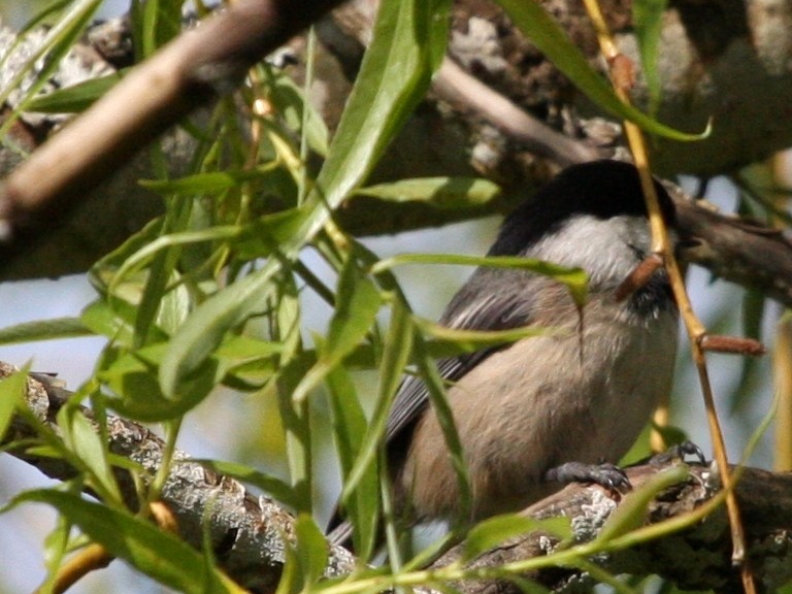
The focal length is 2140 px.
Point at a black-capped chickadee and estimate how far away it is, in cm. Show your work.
Location: (549, 373)
Edge pixels: (345, 539), (659, 186)
Apparent span = √((659 - 345)² + (539 - 186)²) = 472 px
True span ≈ 8.7 cm
Distance from the camera = focal length · true span / apparent span = 2140 · 8.7 / 472 = 39.4 cm
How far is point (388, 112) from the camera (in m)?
0.239
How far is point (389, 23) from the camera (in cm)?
24.1
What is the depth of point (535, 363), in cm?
38.6
